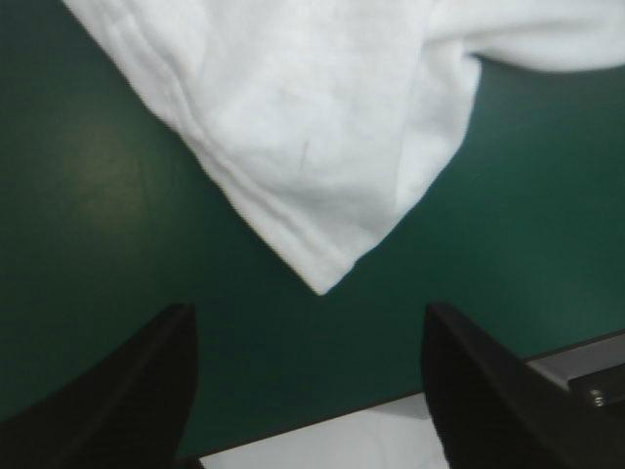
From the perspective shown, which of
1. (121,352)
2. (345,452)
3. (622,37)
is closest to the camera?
(121,352)

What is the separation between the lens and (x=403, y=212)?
172 millimetres

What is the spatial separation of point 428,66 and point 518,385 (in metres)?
0.113

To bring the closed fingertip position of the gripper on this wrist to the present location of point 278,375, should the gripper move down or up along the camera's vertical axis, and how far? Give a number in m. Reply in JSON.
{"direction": "down", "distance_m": 0.037}

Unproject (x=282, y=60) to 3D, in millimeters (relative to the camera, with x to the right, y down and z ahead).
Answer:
(-9, -51, 164)

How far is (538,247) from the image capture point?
0.176 m

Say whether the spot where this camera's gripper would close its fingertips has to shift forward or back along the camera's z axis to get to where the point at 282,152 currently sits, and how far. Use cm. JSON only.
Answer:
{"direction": "forward", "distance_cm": 4.5}

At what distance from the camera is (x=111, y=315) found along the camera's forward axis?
0.199 meters

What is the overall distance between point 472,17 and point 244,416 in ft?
0.585

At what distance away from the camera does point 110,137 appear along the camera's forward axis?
17.6cm

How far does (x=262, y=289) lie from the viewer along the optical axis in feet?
0.626

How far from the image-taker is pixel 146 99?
16.8 cm

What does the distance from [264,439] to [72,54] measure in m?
0.171

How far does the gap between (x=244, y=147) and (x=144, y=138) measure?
4.1 cm

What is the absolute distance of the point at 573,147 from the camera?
167 mm

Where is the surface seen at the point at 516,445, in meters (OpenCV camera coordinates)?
(0.030, 0.034, 0.072)

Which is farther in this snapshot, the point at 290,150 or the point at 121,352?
the point at 290,150

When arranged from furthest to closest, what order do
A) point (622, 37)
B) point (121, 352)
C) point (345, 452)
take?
point (345, 452)
point (622, 37)
point (121, 352)

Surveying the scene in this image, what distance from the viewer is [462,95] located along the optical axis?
16.2 centimetres

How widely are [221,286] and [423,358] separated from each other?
0.097 m

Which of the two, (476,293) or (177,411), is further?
(476,293)

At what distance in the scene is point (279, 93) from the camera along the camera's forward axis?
16.6cm

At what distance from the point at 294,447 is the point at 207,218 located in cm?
11.1

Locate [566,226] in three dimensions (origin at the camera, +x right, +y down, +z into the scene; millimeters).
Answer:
(92, 6, 173)

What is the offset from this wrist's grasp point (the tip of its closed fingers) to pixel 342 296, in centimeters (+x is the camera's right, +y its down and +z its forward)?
(1.2, 0.2, 6.8)

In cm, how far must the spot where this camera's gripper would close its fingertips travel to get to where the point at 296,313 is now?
7.3

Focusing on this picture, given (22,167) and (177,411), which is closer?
(177,411)
